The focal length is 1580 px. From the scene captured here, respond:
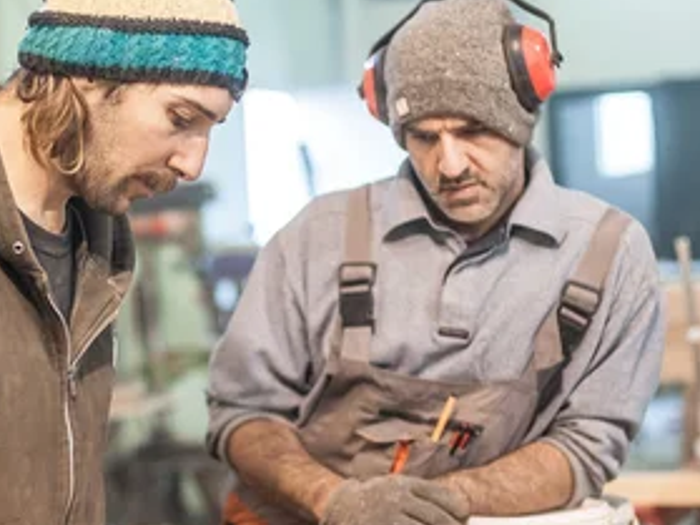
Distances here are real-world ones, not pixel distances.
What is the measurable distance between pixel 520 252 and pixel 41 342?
1.06 meters

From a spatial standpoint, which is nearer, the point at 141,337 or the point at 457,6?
the point at 457,6

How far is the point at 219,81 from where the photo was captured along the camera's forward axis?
1.88 m

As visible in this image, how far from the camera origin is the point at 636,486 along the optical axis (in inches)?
161

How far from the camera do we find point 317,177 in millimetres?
8341

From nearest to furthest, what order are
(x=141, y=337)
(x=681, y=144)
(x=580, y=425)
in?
(x=580, y=425)
(x=141, y=337)
(x=681, y=144)

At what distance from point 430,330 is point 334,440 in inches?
9.5

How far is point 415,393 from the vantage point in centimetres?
257

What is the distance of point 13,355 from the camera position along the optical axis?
5.76ft

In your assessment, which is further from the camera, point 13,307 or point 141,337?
point 141,337

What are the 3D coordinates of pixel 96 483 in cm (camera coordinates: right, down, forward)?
(-31, 27, 193)

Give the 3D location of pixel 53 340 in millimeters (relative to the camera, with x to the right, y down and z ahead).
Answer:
(-344, 90, 1813)

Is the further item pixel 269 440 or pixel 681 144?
pixel 681 144

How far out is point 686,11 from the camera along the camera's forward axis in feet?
33.1

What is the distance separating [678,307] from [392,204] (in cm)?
263

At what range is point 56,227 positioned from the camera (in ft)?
6.27

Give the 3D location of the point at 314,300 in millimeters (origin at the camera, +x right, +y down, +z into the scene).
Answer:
(-60, 64, 2681)

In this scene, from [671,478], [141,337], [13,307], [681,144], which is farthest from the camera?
[681,144]

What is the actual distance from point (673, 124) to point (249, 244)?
124 inches

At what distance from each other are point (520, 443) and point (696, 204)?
727 centimetres

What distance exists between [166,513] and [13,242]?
6573 mm

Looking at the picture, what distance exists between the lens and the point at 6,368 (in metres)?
1.74

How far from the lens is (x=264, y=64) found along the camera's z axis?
32.6ft
